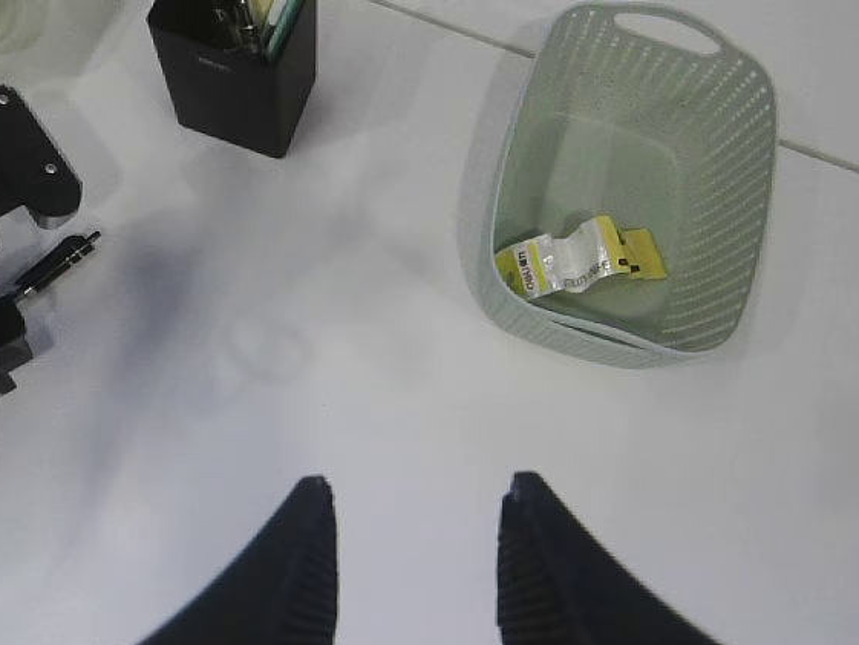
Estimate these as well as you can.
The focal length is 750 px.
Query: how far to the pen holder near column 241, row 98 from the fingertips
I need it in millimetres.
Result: 382 mm
